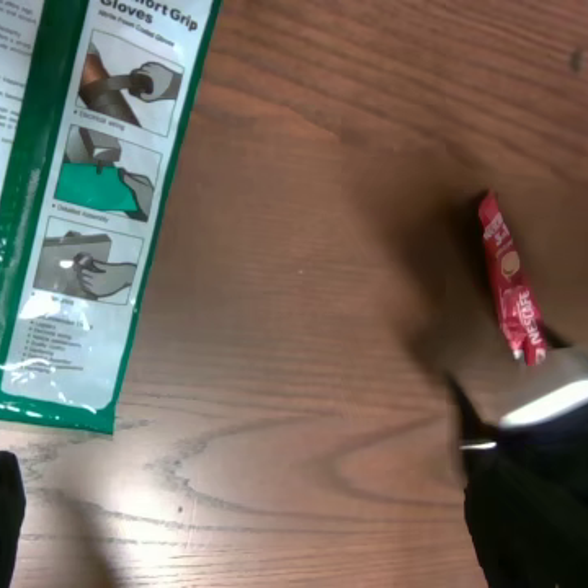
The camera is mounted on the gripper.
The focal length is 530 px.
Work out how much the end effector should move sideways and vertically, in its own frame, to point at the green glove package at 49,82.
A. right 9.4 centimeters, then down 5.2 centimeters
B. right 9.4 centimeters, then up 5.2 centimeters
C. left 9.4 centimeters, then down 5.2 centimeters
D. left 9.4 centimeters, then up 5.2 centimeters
D.
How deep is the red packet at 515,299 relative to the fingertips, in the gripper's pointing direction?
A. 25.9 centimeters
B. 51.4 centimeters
A.
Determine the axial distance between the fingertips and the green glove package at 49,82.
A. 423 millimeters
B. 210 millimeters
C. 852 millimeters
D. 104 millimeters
B.
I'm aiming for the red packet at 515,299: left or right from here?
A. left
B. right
B.
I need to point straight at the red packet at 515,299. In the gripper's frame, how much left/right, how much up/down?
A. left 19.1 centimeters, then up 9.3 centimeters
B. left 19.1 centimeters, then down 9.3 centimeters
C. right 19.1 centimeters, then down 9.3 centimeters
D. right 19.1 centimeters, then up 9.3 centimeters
C.
